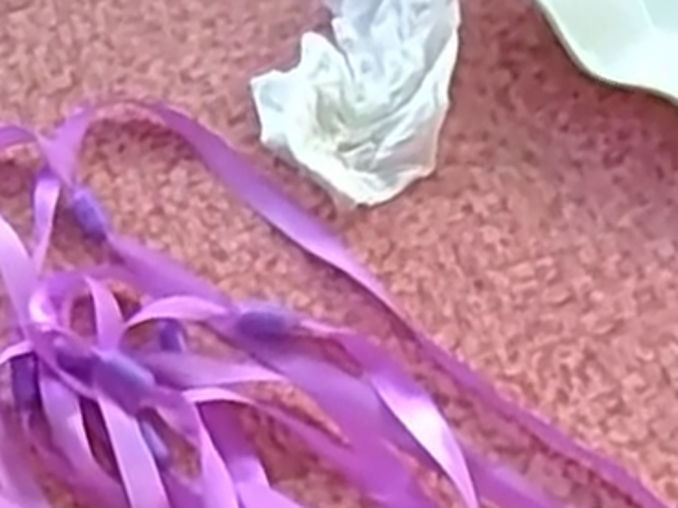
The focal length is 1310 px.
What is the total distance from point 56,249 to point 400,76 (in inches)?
4.73

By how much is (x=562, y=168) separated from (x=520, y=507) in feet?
0.363

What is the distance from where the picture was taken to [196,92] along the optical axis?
0.425 meters

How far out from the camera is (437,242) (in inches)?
15.74

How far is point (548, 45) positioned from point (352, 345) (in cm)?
12.6

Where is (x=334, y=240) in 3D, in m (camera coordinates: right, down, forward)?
(-0.002, -0.004, 0.400)

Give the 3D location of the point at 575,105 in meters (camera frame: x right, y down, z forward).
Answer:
(0.076, -0.048, 0.422)

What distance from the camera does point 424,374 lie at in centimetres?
37.8

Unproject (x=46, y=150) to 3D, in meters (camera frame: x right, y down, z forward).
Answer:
(-0.091, -0.032, 0.403)

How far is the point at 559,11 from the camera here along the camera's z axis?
16.18 inches

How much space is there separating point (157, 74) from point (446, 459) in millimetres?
160

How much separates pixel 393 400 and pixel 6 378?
0.111 m

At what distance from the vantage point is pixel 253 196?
40.8 centimetres

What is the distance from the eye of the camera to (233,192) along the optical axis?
408mm

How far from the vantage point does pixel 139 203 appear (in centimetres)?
40.6

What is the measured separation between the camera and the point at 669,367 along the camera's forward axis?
1.248 ft

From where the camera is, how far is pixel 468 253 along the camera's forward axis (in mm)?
398
